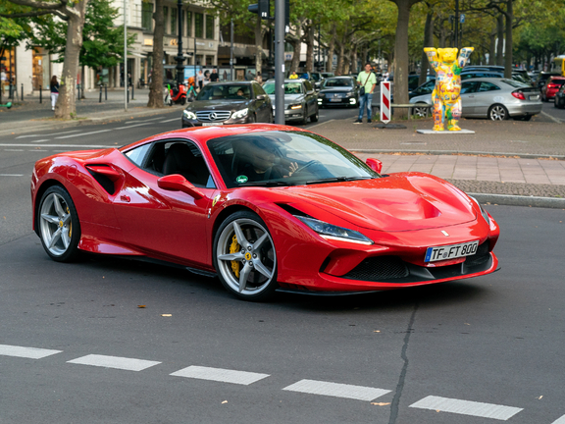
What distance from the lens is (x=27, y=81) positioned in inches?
2357

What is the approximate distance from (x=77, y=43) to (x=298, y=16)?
1263 inches

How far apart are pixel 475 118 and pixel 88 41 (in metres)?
25.4

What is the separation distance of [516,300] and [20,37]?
38.0 metres

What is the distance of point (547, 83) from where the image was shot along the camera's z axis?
50.8m

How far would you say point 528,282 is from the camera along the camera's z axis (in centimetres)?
697

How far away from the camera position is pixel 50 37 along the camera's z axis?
159 feet

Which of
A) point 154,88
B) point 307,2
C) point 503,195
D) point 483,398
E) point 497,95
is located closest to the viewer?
point 483,398

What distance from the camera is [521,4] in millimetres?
56777

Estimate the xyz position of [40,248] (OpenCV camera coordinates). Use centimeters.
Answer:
(-238, 36, 868)

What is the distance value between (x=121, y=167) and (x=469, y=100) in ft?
81.3

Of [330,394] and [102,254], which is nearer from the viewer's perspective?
[330,394]

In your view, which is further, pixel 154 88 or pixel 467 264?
pixel 154 88

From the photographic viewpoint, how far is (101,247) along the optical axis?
295 inches

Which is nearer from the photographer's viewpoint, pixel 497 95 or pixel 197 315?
pixel 197 315

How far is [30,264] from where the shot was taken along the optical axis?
7.89 m

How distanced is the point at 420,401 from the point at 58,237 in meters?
4.74

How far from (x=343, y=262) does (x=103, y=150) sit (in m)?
3.24

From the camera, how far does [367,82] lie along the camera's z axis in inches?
1093

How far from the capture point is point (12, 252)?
8.43 meters

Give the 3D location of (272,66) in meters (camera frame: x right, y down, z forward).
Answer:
(-0.66, -9.32, 56.59)

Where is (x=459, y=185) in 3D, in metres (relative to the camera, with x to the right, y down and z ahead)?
(2.51, -0.37, 12.57)

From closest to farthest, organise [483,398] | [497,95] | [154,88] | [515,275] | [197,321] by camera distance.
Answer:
[483,398] → [197,321] → [515,275] → [497,95] → [154,88]
